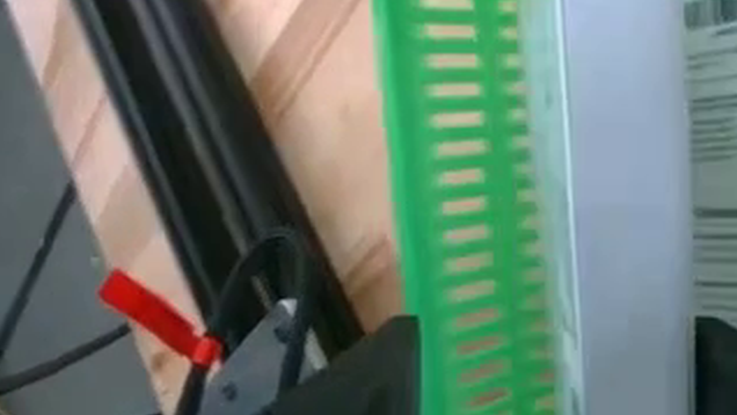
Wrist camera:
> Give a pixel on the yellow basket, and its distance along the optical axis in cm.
I can't find the yellow basket in this picture.
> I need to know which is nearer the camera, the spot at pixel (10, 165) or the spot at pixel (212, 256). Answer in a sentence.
It looks like the spot at pixel (212, 256) is nearer.
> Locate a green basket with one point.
(483, 212)
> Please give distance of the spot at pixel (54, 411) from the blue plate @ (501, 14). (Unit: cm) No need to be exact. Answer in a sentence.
There isn't a blue plate in this view.
